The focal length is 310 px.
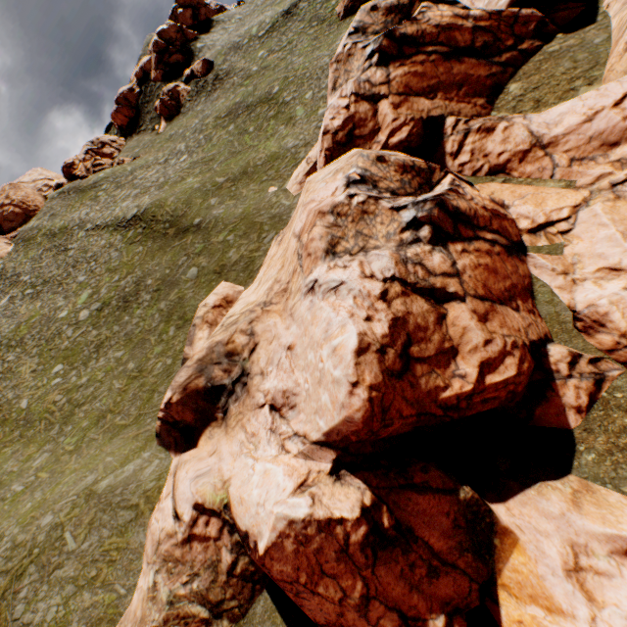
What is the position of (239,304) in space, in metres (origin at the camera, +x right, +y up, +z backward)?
(-5.15, 0.65, -21.83)

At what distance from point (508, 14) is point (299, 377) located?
2711 cm

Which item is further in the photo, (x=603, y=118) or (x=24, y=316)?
(x=24, y=316)

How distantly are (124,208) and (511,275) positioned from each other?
42.1 metres

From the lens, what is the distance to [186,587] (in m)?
12.5

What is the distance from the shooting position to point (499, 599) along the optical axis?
32.3 ft

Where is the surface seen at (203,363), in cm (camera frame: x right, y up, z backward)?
(-637, -292, -1812)

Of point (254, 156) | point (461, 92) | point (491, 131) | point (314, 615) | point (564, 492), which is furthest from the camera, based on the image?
point (254, 156)

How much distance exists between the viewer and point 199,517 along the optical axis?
13.3 m

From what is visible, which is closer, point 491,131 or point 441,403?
point 441,403

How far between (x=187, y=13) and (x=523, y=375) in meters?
82.7

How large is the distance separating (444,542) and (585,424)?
6446 millimetres

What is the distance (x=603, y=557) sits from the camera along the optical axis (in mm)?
8836

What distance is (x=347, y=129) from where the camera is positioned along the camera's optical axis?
2122 cm

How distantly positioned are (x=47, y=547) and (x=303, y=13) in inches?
2551

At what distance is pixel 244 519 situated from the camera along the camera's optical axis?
12.3 metres

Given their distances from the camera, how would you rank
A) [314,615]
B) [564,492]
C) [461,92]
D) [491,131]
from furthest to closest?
[461,92] > [491,131] > [314,615] > [564,492]

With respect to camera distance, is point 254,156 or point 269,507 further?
point 254,156

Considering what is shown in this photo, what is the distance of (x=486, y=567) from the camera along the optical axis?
10062 millimetres

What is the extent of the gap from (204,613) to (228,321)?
13494 mm

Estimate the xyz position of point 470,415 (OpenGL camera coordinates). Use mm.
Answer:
(6148, -4003, -12258)

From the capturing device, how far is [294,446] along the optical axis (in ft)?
41.0

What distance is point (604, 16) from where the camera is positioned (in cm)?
1923
